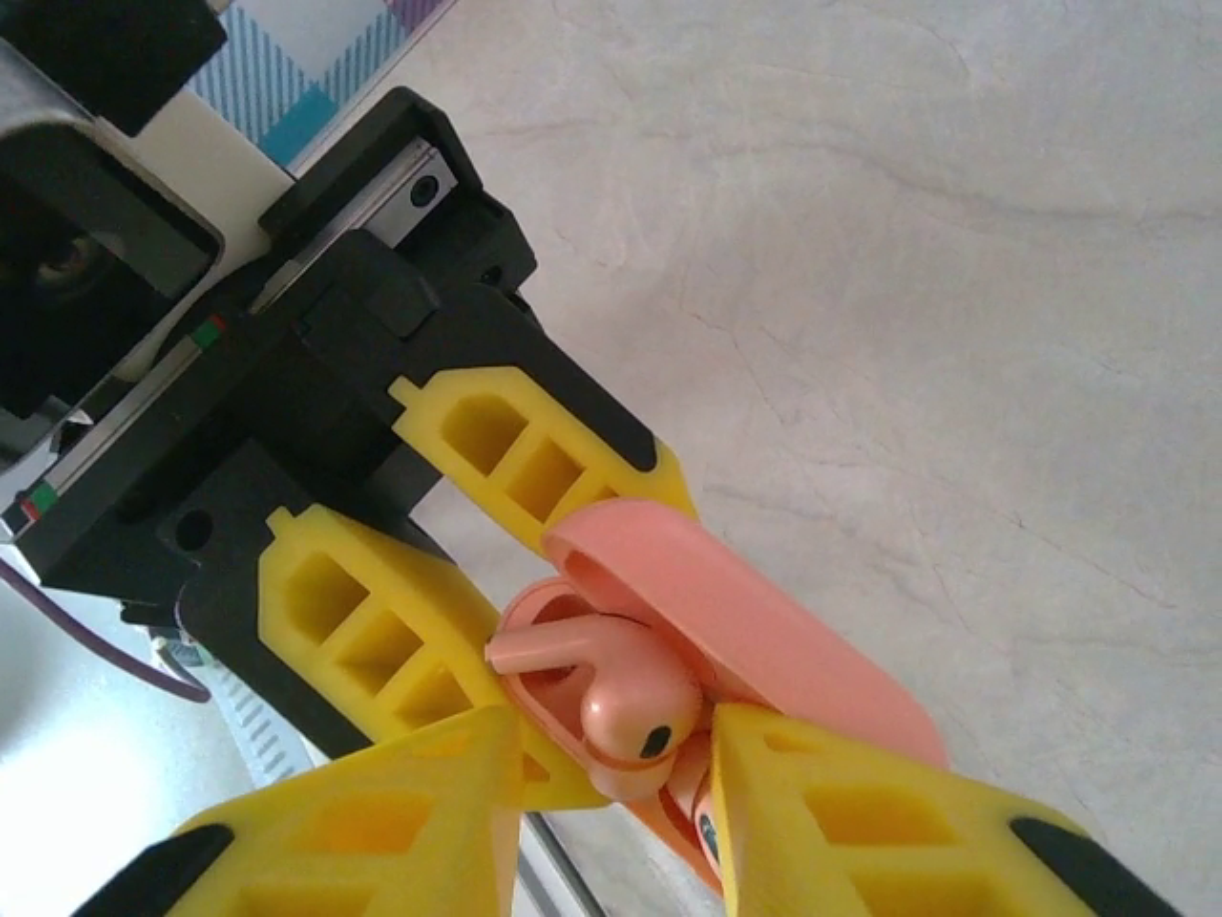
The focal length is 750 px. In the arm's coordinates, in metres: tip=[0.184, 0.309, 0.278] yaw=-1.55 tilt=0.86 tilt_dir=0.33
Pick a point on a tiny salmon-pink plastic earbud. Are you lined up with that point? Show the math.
Tiny salmon-pink plastic earbud: pixel (642, 702)
Going straight down, the gripper lands at: (614, 744)
Gap right in the image ~ 0.004 m
Gap up in the image ~ 0.005 m
Image right, in the arm's axes = (cos(yaw), sin(yaw)) = (cos(-1.55), sin(-1.55)) = (0.021, -1.000)
Image up, in the arm's axes = (-sin(yaw), cos(yaw)) = (1.000, 0.021)
Move = gap right * image right + gap up * image up = 0.004 * (0.021, -1.000) + 0.005 * (1.000, 0.021) = (0.005, -0.004) m
Target = tip + move = (0.184, 0.309) + (0.005, -0.004) = (0.189, 0.305) m
Length of the move = sqrt(0.005**2 + (-0.004)**2) = 0.006 m
Lined up (within 0.02 m)? 0.006 < 0.02, so yes
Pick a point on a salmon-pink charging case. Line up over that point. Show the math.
Salmon-pink charging case: pixel (631, 558)
Going straight down, the gripper lands at: (614, 744)
Gap right in the image ~ 0.004 m
Gap up in the image ~ 0.023 m
Image right, in the arm's axes = (cos(yaw), sin(yaw)) = (cos(-1.55), sin(-1.55)) = (0.021, -1.000)
Image up, in the arm's axes = (-sin(yaw), cos(yaw)) = (1.000, 0.021)
Move = gap right * image right + gap up * image up = 0.004 * (0.021, -1.000) + 0.023 * (1.000, 0.021) = (0.023, -0.004) m
Target = tip + move = (0.184, 0.309) + (0.023, -0.004) = (0.207, 0.305) m
Length of the move = sqrt(0.023**2 + (-0.004)**2) = 0.023 m
Already lined up (within 0.02 m)? 0.023 >= 0.02, so no
